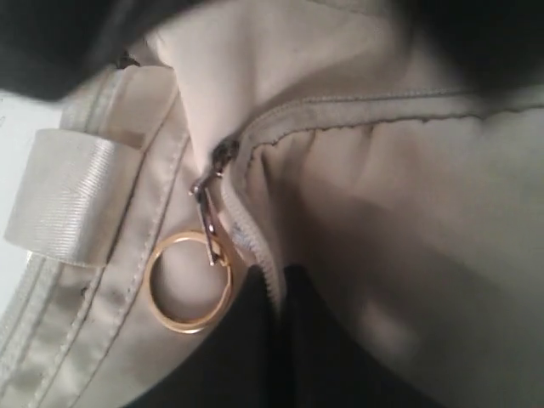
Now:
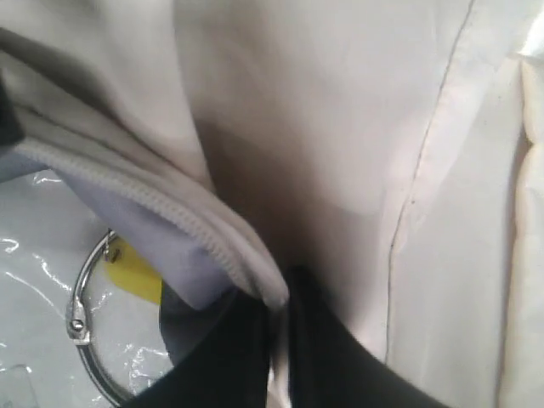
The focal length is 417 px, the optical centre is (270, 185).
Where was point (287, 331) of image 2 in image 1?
on the gripper
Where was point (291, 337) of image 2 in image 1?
on the gripper
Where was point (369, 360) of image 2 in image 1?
on the gripper
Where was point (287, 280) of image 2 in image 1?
on the gripper
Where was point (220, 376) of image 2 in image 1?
on the gripper
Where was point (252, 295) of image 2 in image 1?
on the gripper
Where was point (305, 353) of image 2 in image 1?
on the gripper
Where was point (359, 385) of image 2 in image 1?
on the gripper
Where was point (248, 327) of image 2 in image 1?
on the gripper
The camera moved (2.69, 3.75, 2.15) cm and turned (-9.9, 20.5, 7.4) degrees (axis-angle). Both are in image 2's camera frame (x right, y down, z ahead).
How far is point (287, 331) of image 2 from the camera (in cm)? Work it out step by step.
In image 1: it moves with the camera, so can't triangulate
Depth ≈ 9.7 cm
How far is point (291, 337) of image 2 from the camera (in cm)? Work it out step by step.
In image 1: it moves with the camera, so can't triangulate
Depth ≈ 9.0 cm
